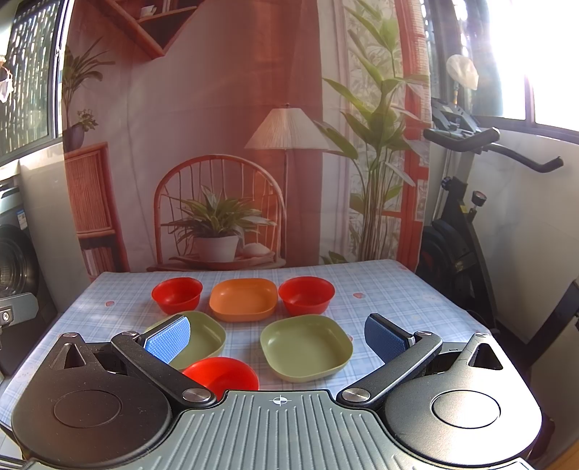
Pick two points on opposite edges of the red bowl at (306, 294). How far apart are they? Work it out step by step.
Actual span ≈ 11.5 cm
Edge pixels: (280, 297), (334, 293)
Apparent span = sqrt((334 - 280)^2 + (297 - 293)^2) = 54 px
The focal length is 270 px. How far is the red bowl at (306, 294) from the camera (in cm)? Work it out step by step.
Depth = focal length * actual span / apparent span = 270 * 11.5 / 54 = 57.5 cm
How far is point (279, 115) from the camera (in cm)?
69.6
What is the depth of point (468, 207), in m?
0.779
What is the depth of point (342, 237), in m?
0.873
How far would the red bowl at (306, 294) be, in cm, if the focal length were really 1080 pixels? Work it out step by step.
Depth = focal length * actual span / apparent span = 1080 * 11.5 / 54 = 230.0 cm
